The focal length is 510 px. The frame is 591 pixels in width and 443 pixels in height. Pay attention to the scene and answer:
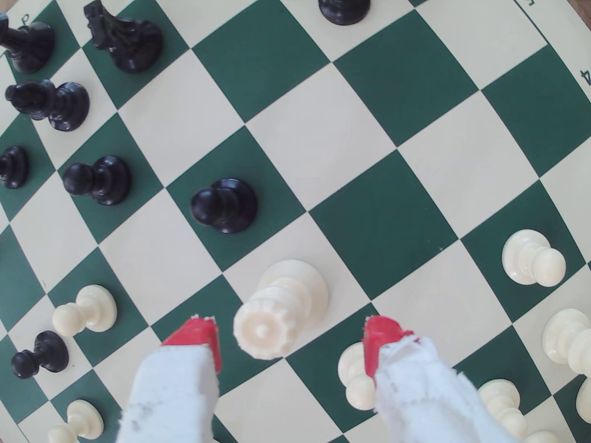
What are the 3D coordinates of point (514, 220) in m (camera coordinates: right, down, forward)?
(0.076, -0.001, 0.162)

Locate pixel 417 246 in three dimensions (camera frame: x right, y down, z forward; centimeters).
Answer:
(4.1, 0.8, 16.7)

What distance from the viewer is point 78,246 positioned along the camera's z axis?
0.605ft

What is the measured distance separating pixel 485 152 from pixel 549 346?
7.4cm

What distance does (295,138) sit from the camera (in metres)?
0.17

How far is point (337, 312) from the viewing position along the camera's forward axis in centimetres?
17.2

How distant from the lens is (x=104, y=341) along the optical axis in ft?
0.61

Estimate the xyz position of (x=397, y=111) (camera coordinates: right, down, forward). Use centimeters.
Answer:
(3.4, -3.7, 16.6)

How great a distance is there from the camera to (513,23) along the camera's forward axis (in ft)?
0.52

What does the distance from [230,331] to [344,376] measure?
44 mm

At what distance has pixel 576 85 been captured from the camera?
0.16m

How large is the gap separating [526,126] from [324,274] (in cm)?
8.9

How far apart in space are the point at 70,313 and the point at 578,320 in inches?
7.11

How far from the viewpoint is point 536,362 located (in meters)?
0.16

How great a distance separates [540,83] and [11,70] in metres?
0.22

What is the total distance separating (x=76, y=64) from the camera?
18.2cm

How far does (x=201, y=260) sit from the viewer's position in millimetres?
177

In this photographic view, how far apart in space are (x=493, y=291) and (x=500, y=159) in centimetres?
4.6
